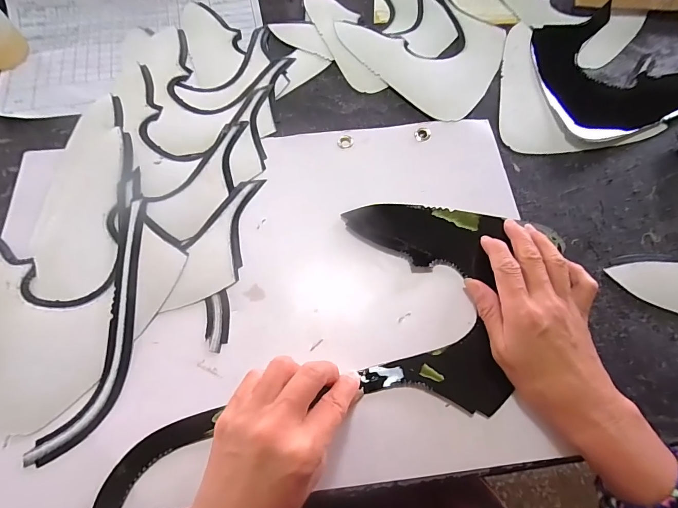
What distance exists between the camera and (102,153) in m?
0.36

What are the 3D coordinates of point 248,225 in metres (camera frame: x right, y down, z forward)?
(-0.082, -0.025, 0.339)

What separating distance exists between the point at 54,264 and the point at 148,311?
0.314 ft

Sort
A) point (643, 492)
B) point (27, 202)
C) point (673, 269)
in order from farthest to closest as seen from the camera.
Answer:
point (27, 202) > point (673, 269) > point (643, 492)

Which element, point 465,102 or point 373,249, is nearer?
point 373,249

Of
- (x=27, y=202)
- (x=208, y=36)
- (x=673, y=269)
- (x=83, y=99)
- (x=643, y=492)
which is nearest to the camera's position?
(x=643, y=492)

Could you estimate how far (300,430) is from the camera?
20.5 cm

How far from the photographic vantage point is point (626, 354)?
0.28m

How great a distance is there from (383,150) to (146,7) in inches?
14.31

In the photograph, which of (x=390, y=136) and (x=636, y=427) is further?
(x=390, y=136)

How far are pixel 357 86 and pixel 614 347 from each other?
357 mm

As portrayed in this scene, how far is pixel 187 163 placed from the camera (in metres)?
0.36

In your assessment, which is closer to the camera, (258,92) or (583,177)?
(583,177)

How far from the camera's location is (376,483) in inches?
9.96

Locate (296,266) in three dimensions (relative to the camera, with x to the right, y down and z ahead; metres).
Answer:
(-0.036, 0.011, 0.322)

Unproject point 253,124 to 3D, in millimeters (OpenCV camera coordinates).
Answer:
(-87, -133, 386)

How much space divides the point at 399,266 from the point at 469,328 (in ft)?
0.25

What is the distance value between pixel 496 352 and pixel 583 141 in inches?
9.42

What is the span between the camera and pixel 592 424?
0.23 m

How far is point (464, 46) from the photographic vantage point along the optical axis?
17.11 inches

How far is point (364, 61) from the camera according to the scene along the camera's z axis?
1.380ft

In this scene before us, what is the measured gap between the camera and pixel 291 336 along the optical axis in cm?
29.6

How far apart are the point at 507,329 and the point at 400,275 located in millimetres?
95
